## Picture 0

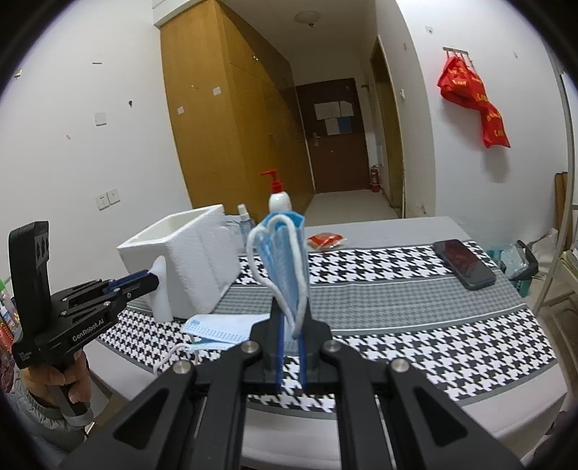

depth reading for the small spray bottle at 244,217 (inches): 21.5
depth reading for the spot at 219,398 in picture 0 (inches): 2.0
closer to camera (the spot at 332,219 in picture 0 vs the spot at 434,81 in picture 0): spot at 434,81 in picture 0
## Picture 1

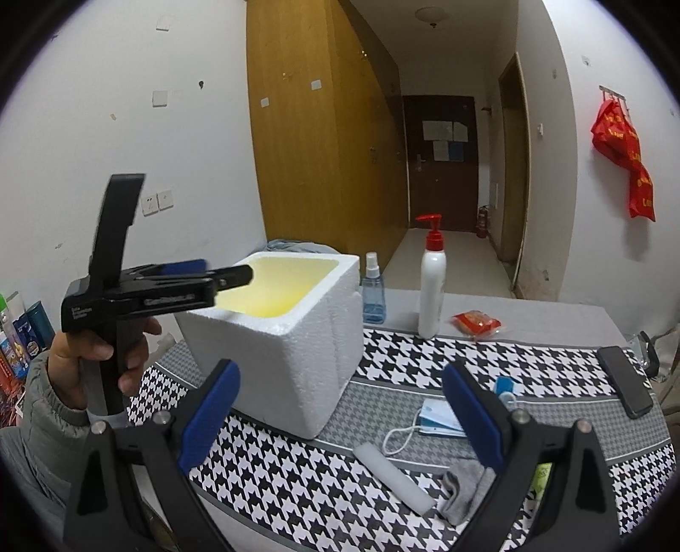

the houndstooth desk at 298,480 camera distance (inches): 8.7
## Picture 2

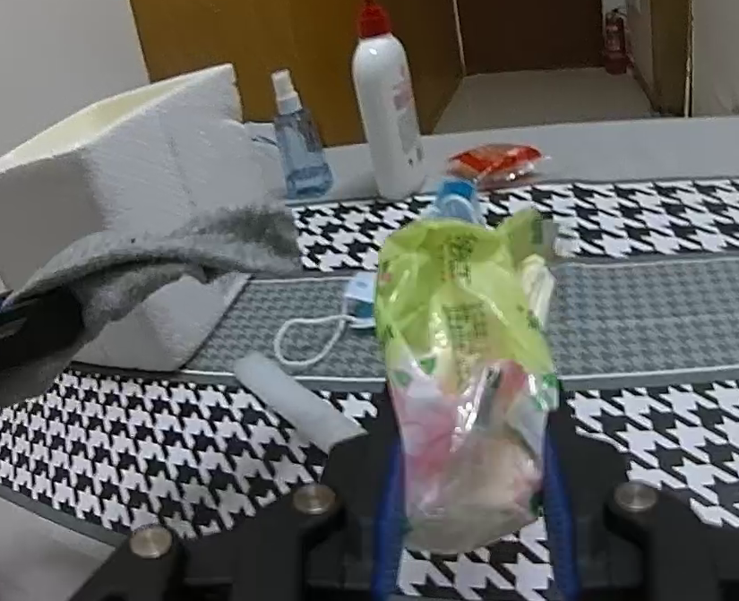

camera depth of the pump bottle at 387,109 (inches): 17.6
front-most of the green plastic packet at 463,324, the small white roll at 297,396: green plastic packet
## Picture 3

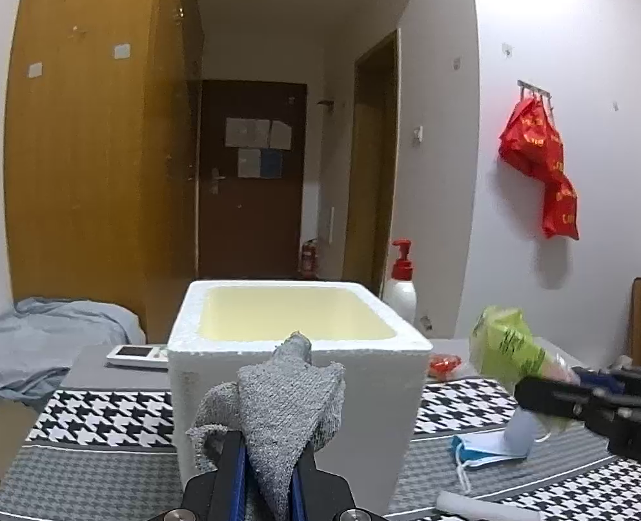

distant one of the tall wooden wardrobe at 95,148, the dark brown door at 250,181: dark brown door
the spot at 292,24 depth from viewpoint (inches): 133.1
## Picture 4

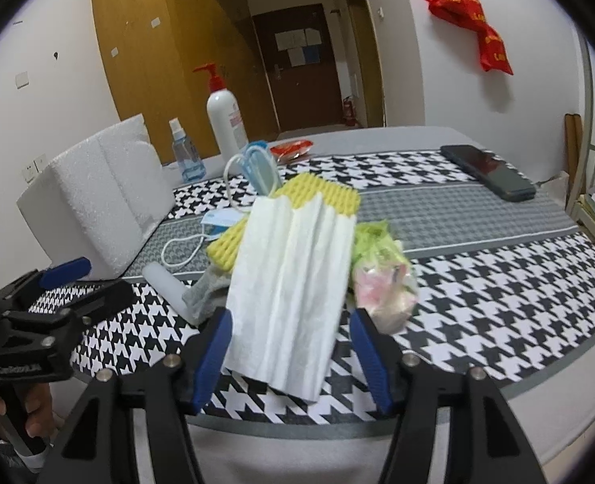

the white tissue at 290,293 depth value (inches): 5.1
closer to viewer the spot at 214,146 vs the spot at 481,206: spot at 481,206
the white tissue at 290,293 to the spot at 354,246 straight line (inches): 2.2
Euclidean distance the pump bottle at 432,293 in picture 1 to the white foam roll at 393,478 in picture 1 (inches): 10.4
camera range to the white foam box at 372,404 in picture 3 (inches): 10.0
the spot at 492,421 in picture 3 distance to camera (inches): 18.0
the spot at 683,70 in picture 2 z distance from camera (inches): 90.3
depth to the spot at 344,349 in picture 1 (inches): 12.2
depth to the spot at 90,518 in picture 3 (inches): 9.3
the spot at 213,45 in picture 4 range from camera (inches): 54.7
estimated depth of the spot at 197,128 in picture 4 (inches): 50.7
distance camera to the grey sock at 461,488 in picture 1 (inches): 7.2
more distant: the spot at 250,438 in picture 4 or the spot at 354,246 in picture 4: spot at 354,246 in picture 4
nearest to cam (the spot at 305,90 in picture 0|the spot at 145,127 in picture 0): spot at 145,127 in picture 0
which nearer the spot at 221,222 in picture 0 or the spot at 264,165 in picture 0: spot at 221,222 in picture 0
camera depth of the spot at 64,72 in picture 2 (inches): 50.9
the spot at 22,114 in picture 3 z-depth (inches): 45.4
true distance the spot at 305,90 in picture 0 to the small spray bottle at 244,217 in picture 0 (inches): 148.0
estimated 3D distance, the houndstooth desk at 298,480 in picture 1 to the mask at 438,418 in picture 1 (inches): 6.7
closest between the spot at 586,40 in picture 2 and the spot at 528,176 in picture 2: spot at 528,176 in picture 2
